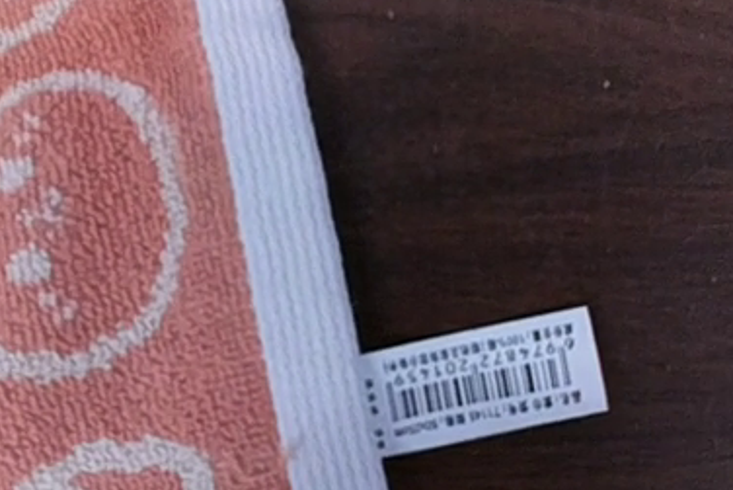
Q1. If the camera were level and pointing due north, would the towel seen at (x=2, y=266) be toward the west or east?
A1. west

Q2. If the camera pans right, will the towel seen at (x=2, y=266) drift toward the middle of the frame?
A2. no

